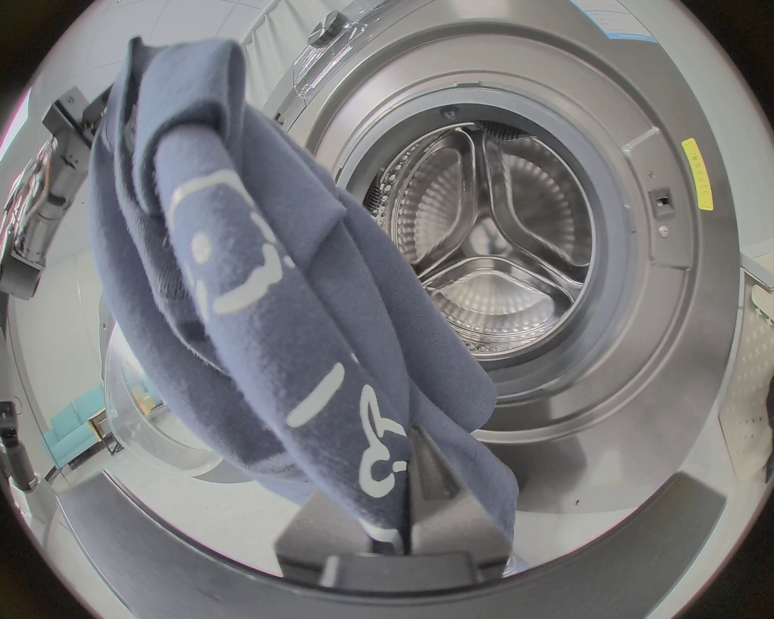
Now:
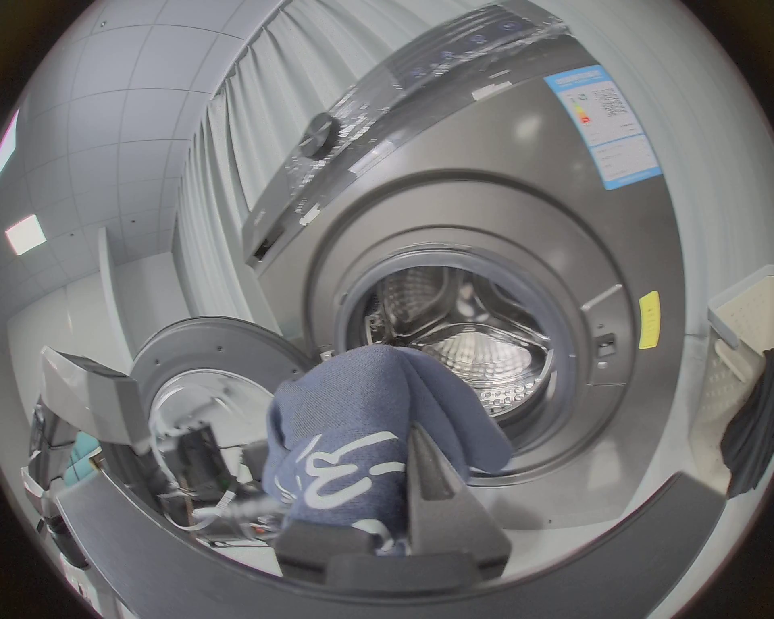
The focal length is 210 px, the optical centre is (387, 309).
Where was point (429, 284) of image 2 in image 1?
[442, 216]
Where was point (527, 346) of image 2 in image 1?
[550, 291]
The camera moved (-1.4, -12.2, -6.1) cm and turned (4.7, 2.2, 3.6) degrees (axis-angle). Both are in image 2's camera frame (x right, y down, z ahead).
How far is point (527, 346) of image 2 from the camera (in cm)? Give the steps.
In image 1: (550, 291)
Lens distortion: too large to triangulate
Depth ≈ 45.8 cm
